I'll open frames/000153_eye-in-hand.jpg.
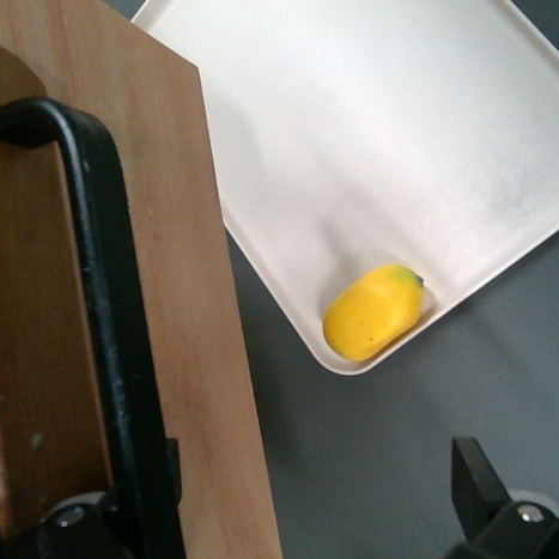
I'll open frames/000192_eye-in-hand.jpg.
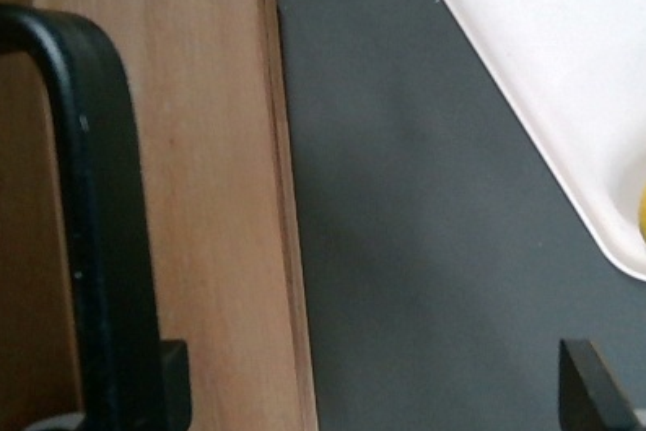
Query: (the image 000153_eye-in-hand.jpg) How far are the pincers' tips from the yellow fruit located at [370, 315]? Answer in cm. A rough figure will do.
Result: roughly 16 cm
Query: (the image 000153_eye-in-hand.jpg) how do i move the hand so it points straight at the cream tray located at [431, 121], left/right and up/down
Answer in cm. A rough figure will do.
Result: 7 cm to the right and 15 cm up
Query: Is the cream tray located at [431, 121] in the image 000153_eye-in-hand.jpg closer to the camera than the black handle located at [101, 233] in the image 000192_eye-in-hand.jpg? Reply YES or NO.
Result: NO
